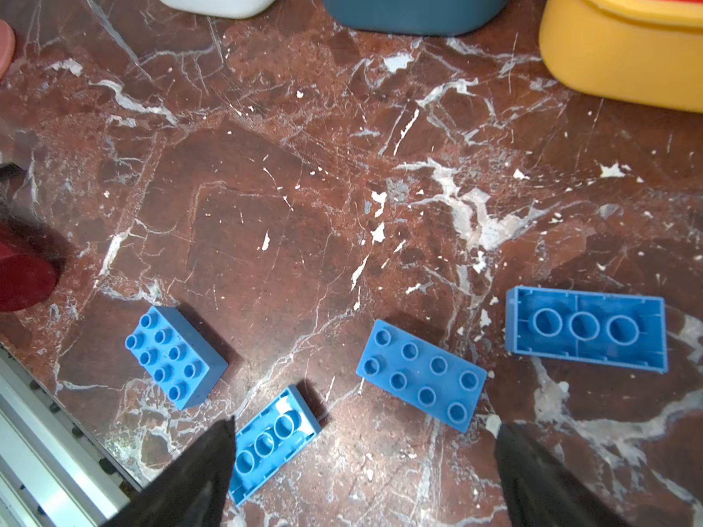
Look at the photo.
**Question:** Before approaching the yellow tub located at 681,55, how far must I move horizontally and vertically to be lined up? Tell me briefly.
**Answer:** I'd say 14.9 cm right and 10.7 cm up.

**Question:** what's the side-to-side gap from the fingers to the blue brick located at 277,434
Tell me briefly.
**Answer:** It's 4.9 cm left.

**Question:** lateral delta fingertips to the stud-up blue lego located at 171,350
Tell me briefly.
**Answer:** I'd say 12.1 cm left.

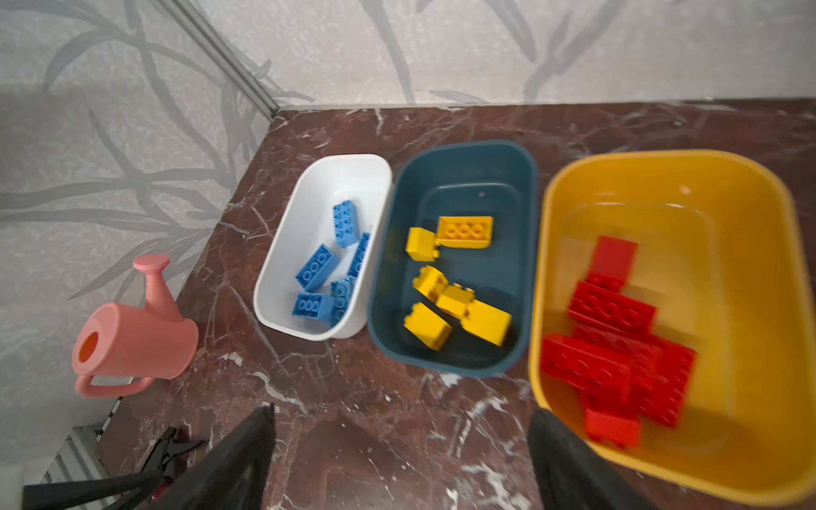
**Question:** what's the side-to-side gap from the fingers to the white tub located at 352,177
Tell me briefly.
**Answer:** It's 6.5 cm left.

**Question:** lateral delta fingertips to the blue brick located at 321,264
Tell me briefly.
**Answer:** I'd say 10.8 cm left.

